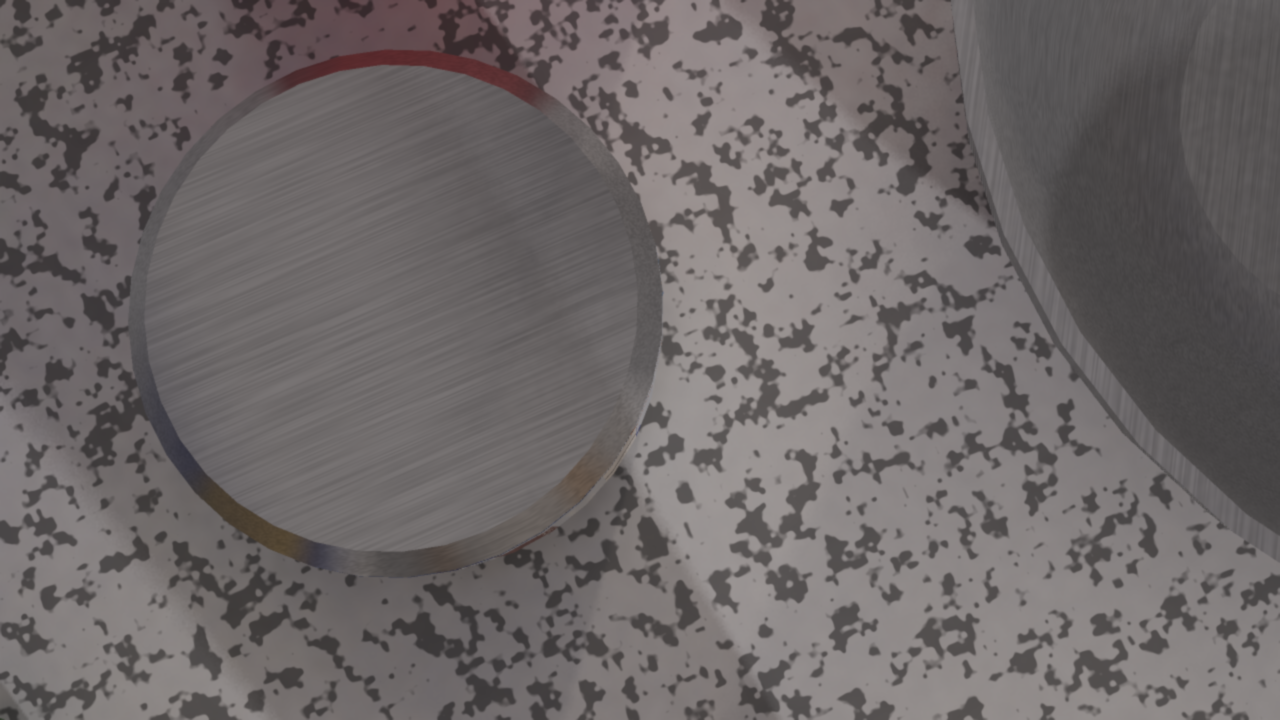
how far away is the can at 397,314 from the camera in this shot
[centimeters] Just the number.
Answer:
21.1
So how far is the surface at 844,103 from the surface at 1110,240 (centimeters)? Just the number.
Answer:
5.4
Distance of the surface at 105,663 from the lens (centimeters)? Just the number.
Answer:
23.8
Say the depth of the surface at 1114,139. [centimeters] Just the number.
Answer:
24.2
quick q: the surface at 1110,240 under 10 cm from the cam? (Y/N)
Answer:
N
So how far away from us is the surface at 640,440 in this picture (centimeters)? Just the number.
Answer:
24.3
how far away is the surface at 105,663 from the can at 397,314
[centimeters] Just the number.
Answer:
8.7
